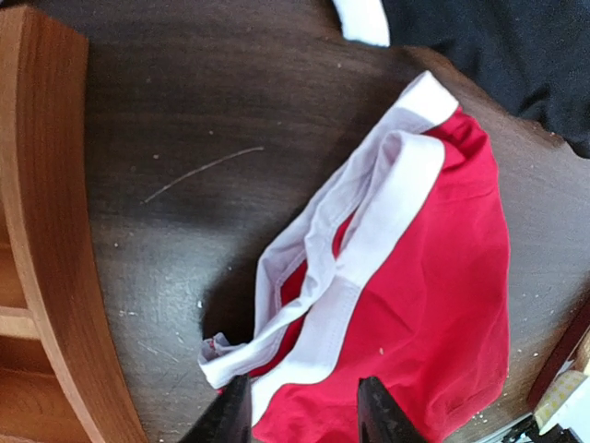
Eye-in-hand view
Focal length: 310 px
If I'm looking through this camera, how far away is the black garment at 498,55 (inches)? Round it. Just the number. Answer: 5
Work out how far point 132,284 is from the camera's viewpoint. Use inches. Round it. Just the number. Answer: 5
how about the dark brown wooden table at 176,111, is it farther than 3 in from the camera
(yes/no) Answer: Yes.
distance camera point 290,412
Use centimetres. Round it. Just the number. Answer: 15
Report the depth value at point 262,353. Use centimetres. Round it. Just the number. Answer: 12
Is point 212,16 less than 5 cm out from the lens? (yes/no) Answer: No.
